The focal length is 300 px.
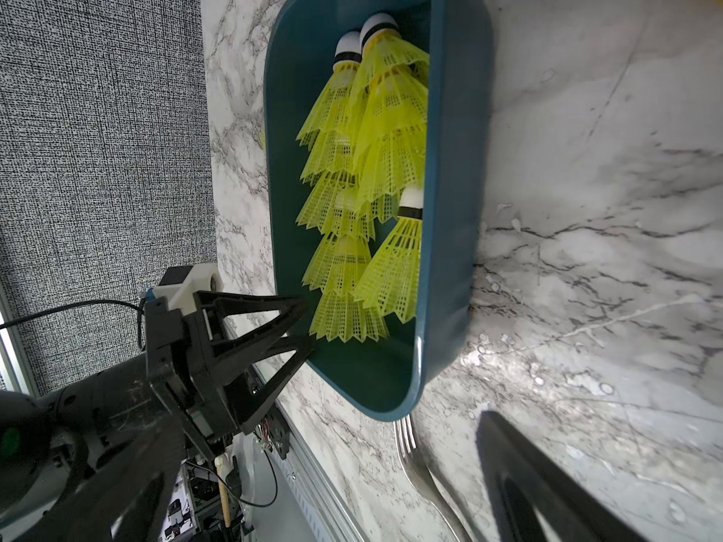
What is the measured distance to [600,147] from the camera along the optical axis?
14.4 centimetres

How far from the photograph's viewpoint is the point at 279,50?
210mm

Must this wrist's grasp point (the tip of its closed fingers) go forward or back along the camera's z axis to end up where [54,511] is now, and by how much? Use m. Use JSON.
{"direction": "back", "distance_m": 0.038}

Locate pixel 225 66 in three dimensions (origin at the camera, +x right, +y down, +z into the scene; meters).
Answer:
(-0.216, -0.301, 0.449)

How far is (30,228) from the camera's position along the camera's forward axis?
485 mm

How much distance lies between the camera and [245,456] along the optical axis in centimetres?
72.8

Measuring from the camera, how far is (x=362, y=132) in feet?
0.60

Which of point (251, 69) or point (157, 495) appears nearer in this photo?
point (157, 495)

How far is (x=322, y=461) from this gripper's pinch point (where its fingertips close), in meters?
0.36

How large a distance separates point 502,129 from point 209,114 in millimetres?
562

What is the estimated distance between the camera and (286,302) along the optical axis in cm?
24.7

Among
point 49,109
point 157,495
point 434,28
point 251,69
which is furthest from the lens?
point 49,109

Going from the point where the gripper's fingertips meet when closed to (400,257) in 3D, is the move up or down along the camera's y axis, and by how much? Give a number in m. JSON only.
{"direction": "up", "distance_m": 0.057}

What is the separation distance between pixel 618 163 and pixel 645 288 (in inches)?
1.99

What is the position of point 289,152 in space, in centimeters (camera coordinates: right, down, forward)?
(-5.9, -8.9, 23.6)

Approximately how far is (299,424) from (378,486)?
170 millimetres

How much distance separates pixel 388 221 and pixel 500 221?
0.08 metres

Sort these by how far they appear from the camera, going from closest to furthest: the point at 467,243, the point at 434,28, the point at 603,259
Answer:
the point at 434,28
the point at 603,259
the point at 467,243

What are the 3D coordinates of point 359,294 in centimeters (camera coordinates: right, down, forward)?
(-0.3, 1.6, 22.2)

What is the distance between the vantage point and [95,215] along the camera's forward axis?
542 mm

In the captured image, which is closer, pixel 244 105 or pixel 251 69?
pixel 251 69

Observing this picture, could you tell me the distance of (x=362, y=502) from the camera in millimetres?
348

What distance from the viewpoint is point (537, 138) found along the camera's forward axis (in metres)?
0.16

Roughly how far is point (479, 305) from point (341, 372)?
0.330 ft

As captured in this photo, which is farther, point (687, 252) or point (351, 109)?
point (351, 109)

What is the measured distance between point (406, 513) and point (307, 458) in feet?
0.65

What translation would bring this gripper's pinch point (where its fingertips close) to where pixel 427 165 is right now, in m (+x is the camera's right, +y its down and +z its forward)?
(0.037, -0.089, 0.034)
